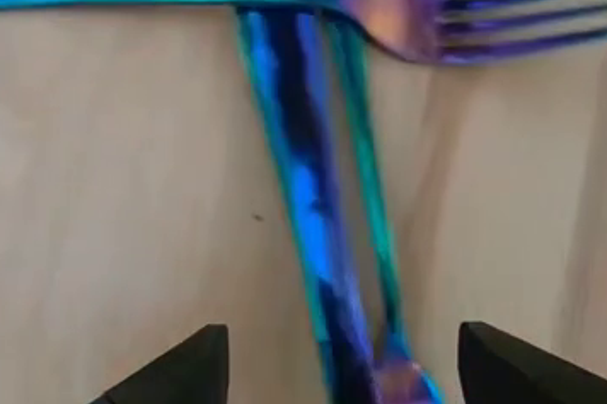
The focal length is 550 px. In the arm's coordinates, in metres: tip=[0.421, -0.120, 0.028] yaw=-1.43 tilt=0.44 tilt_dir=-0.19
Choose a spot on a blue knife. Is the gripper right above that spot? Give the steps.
Blue knife: pixel (311, 271)
Going straight down, the gripper lands at: (319, 343)
Offset right in the picture: about -0.001 m
Offset up in the picture: about 0.018 m
Picture right, in the arm's axes = (cos(yaw), sin(yaw)) = (cos(-1.43), sin(-1.43)) = (0.140, -0.990)
Picture up, in the arm's axes = (-sin(yaw), cos(yaw)) = (0.990, 0.140)
Move = offset right * picture right + offset up * picture up = -0.001 * (0.140, -0.990) + 0.018 * (0.990, 0.140) = (0.018, 0.004) m
New position = tip + move = (0.421, -0.120) + (0.018, 0.004) = (0.439, -0.116) m
Length of the move = sqrt(0.018^2 + 0.004^2) = 0.018 m
Lined up (within 0.02 m)? 0.018 < 0.02, so yes
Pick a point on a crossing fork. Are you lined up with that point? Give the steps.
Crossing fork: pixel (398, 17)
Going straight down, the gripper lands at: (319, 343)
Offset right in the picture: about 0.021 m
Offset up in the picture: about 0.086 m
Picture right, in the arm's axes = (cos(yaw), sin(yaw)) = (cos(-1.43), sin(-1.43)) = (0.140, -0.990)
Picture up, in the arm's axes = (-sin(yaw), cos(yaw)) = (0.990, 0.140)
Move = offset right * picture right + offset up * picture up = 0.021 * (0.140, -0.990) + 0.086 * (0.990, 0.140) = (0.088, -0.009) m
New position = tip + move = (0.421, -0.120) + (0.088, -0.009) = (0.509, -0.129) m
Length of the move = sqrt(0.088^2 + (-0.009)^2) = 0.088 m
Lined up (within 0.02 m)? 0.088 >= 0.02, so no
